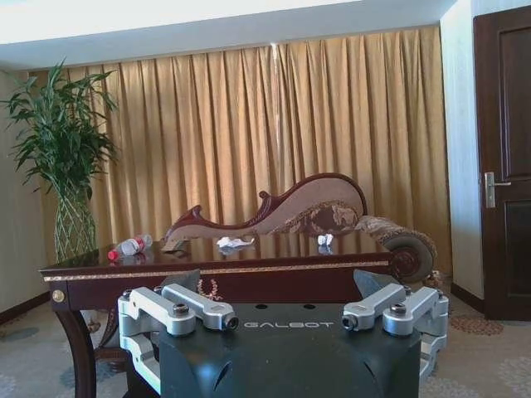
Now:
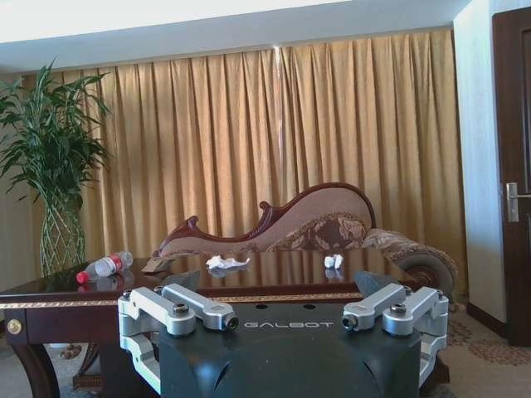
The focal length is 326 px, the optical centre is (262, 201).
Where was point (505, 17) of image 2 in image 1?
[485, 20]
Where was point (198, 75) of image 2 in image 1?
[199, 71]
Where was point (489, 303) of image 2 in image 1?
[469, 283]
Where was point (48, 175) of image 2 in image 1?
[60, 168]
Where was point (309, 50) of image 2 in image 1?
[304, 47]
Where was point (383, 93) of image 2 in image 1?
[375, 88]
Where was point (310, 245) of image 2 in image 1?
[306, 231]
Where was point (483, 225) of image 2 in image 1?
[465, 211]
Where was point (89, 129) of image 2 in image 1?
[96, 124]
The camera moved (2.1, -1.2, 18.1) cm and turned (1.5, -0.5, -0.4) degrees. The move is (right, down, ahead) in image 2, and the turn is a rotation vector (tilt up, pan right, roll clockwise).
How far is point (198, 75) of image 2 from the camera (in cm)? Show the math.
Match in image 1: (199, 71)
Lens distortion: small
Without the rotation = (199, 71) rotated by (-1.5, 0.5, 0.4) degrees = (203, 81)
Shift in y = 81 - 75 = 6 px, too small to triangulate
Depth by eye ≈ 305.5 cm
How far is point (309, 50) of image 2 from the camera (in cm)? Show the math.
Match in image 1: (304, 47)
Lens distortion: small
Without the rotation = (304, 47) rotated by (-1.5, 0.5, 0.4) degrees = (307, 57)
Shift in y = 57 - 50 = 7 px, too small to triangulate
Depth by eye ≈ 298.9 cm
